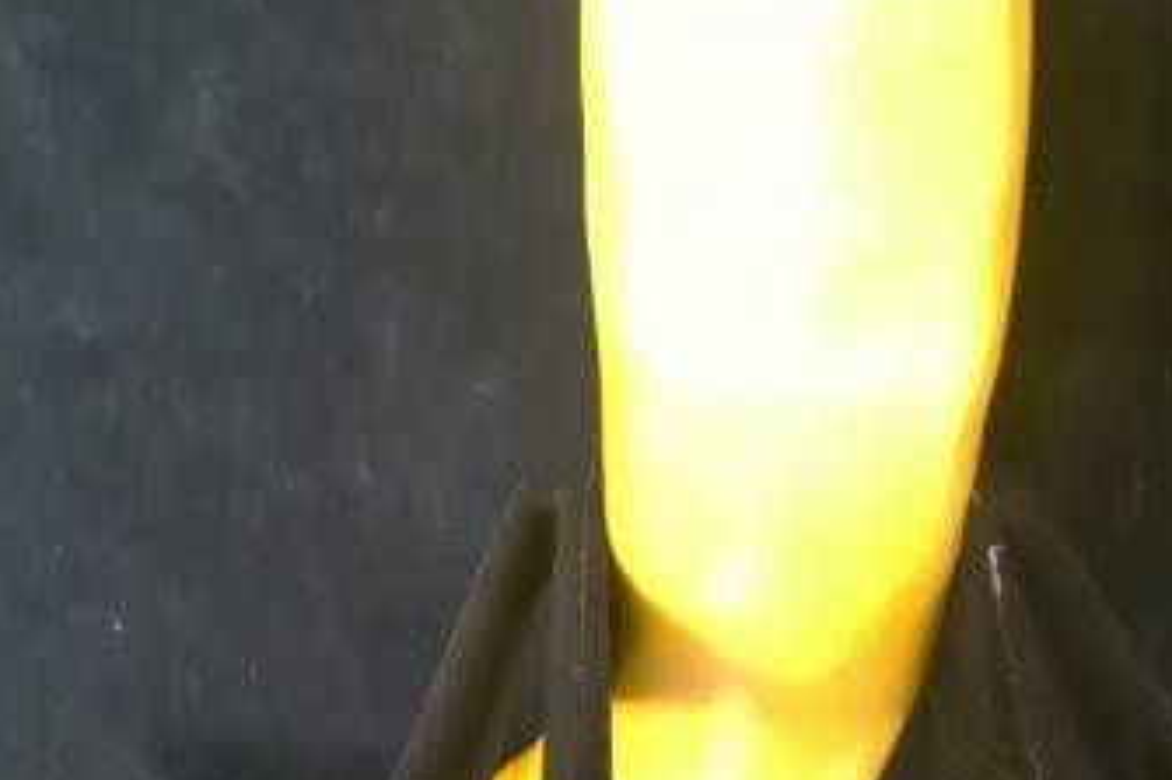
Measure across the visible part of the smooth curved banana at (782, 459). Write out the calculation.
Real span ~ 3.3 cm
Edge pixels: (606, 459), (974, 459)
Apparent span = 974 - 606 = 368 px
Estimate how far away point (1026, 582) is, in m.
0.104
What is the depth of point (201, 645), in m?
0.152
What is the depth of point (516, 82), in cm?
10.3
